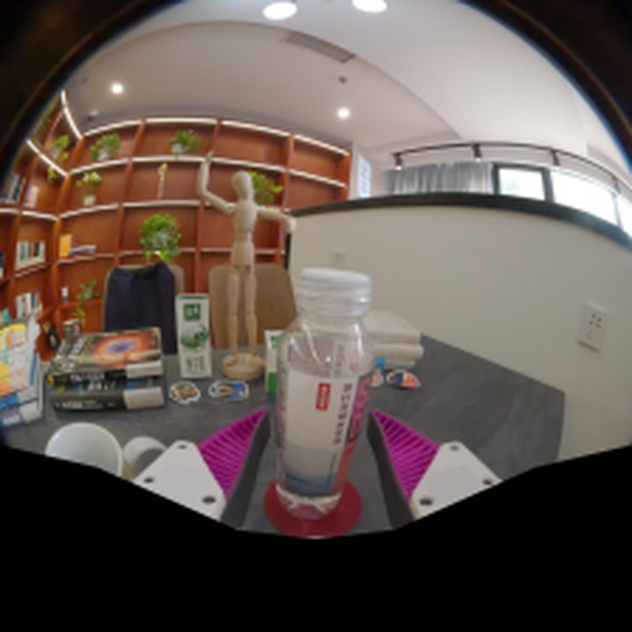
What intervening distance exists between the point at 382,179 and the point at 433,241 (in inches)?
111.11

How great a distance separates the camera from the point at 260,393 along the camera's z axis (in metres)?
0.348

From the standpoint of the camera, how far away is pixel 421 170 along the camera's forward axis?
2386 millimetres

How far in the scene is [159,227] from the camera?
1.744 metres

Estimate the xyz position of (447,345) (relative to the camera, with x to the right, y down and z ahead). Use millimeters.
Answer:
(360, 86, 616)

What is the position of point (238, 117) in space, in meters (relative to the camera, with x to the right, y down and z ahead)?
(-0.836, -2.085, 1.847)

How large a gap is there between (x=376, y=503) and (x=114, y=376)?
36.7 cm

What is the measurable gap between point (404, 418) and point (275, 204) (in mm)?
2439

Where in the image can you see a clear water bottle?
[323, 396]

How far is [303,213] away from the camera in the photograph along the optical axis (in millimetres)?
1234

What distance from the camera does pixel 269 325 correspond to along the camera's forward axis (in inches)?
42.03

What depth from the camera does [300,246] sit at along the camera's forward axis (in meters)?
1.282

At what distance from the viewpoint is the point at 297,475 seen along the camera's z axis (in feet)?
0.426

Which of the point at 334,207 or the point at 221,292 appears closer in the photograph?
the point at 221,292

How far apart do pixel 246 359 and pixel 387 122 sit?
108.79 inches

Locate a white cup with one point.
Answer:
(91, 447)

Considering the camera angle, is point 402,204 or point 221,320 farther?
point 221,320

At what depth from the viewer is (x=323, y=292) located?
0.109 metres

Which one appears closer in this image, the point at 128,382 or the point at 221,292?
the point at 128,382
